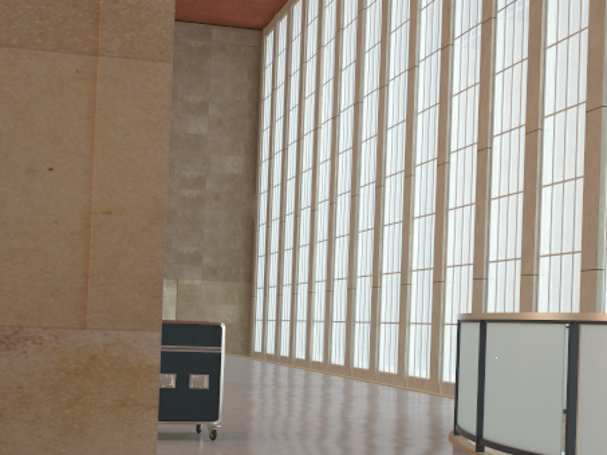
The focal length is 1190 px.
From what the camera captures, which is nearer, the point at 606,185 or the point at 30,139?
the point at 30,139

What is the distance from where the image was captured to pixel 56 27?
9.18m

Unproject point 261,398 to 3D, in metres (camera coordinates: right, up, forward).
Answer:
(-0.85, -3.52, 24.42)

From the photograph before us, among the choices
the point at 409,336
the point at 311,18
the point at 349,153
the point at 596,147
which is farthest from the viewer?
the point at 311,18

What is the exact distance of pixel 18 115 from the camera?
29.8ft

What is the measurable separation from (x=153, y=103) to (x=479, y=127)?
78.0 feet

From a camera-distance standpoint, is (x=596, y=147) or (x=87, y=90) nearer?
(x=87, y=90)

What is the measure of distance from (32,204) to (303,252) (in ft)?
145

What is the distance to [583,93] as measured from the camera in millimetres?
26375

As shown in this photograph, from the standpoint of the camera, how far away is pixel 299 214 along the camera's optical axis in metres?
53.9

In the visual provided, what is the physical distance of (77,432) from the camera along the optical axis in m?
8.96

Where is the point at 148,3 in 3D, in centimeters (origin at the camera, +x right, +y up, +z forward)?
(-117, 171, 931)

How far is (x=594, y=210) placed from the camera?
82.5ft

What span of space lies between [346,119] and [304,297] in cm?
922

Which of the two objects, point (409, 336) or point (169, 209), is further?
point (169, 209)

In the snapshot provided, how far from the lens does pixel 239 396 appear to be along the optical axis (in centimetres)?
2464

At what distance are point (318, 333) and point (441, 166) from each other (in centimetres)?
1613

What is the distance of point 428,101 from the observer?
37149 millimetres

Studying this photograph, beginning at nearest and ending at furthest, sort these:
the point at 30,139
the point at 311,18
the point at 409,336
the point at 30,139 → the point at 409,336 → the point at 311,18

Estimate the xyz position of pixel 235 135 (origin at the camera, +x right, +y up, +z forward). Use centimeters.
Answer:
(-360, 488, 6447)

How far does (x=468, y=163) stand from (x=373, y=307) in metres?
9.44

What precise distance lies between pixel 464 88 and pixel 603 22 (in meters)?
8.87

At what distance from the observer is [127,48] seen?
30.4ft
